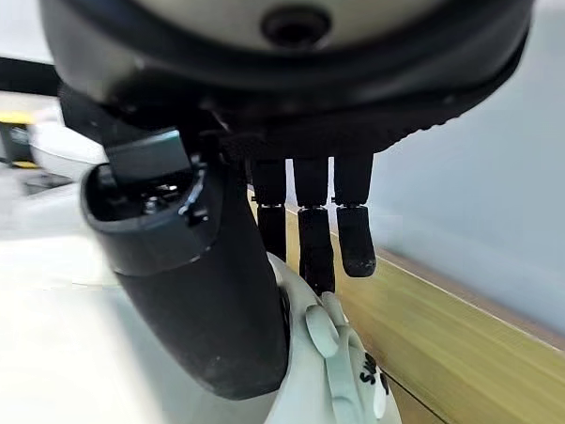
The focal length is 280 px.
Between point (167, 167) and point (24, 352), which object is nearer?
point (167, 167)

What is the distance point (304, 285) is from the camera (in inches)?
3.93

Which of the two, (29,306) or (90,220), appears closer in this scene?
(90,220)

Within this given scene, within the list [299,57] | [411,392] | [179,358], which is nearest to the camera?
[299,57]

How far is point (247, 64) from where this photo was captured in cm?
4.6

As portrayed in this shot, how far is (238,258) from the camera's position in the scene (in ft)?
0.207

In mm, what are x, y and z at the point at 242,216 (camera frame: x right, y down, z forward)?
(-9, 1, 64)

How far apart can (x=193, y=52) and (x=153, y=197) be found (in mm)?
27

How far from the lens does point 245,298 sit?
0.215 feet

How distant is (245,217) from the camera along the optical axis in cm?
6.5

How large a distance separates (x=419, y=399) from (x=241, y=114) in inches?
6.52

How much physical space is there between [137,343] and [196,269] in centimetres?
16.0

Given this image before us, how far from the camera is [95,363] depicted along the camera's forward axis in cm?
17.1

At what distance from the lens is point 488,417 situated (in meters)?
0.122

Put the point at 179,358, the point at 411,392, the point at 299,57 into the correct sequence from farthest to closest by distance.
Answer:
the point at 411,392 > the point at 179,358 > the point at 299,57

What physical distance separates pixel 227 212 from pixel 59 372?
183 mm

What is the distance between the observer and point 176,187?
0.057 metres

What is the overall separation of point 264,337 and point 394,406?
0.064m

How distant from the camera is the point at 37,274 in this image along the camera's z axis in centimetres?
20.8

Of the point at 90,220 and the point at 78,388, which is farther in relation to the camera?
the point at 78,388

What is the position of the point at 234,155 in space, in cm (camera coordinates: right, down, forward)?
(-1.1, -1.3, 6.5)

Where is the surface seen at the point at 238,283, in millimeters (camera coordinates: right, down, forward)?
(-10, 16, 64)

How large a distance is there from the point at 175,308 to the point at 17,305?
20.5 cm
